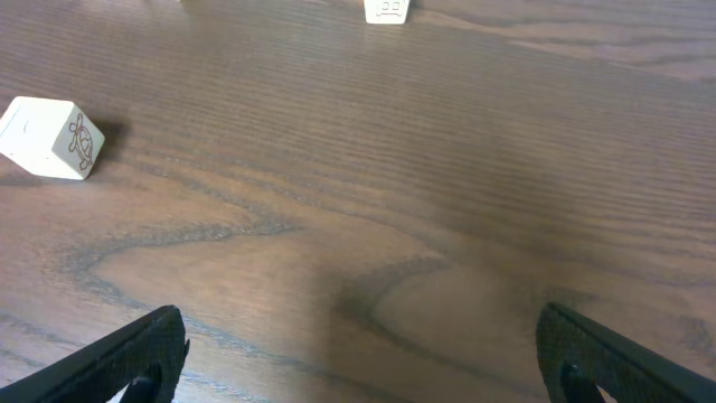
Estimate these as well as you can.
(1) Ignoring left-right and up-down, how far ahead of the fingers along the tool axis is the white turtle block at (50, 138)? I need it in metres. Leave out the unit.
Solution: 0.099
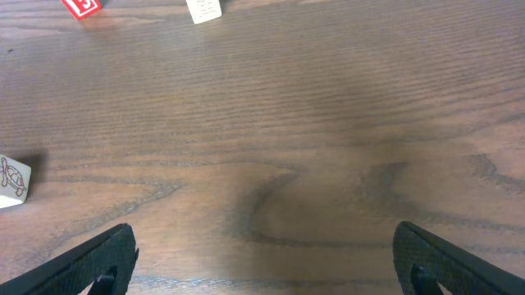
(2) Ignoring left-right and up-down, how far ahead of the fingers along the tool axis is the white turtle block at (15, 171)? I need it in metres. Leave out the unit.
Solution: 0.094
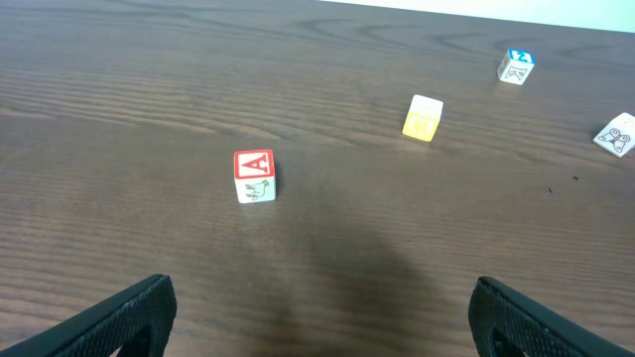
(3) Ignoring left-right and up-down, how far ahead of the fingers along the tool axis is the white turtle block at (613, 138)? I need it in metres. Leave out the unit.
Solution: 0.246
